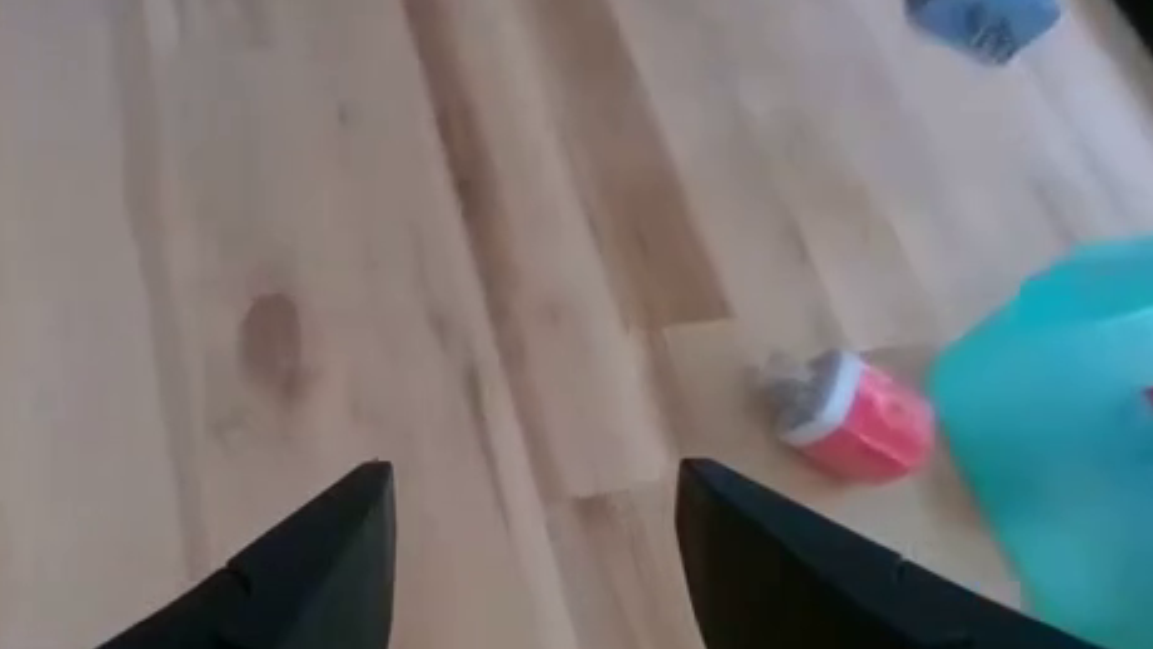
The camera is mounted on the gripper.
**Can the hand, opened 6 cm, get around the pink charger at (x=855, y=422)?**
yep

